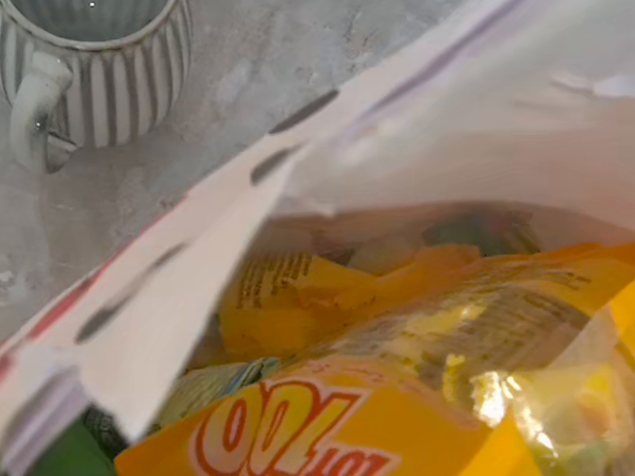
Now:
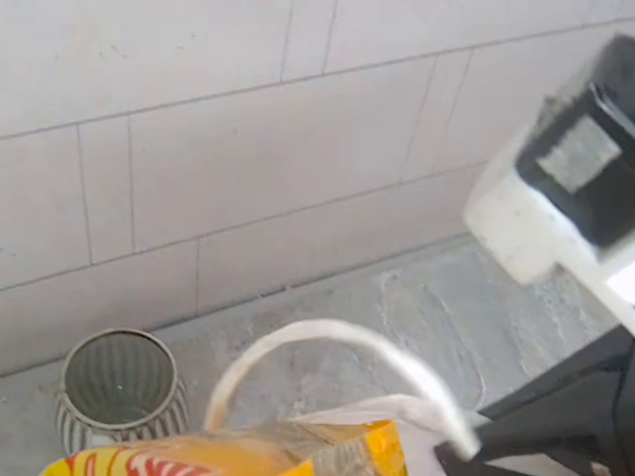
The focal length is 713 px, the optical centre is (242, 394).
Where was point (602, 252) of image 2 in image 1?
moved
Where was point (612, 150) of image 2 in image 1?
moved
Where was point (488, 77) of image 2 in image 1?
out of view
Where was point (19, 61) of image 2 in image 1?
out of view
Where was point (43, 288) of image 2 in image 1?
out of view
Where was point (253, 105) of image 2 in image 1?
out of view
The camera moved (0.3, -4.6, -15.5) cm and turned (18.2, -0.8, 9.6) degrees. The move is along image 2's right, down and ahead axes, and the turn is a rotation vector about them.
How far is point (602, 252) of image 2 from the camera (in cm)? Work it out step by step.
Same point in image 1: it moved, so can't triangulate
Estimated depth ≈ 17.0 cm
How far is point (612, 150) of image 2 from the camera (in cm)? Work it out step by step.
Same point in image 1: it moved, so can't triangulate
Estimated depth ≈ 15.9 cm
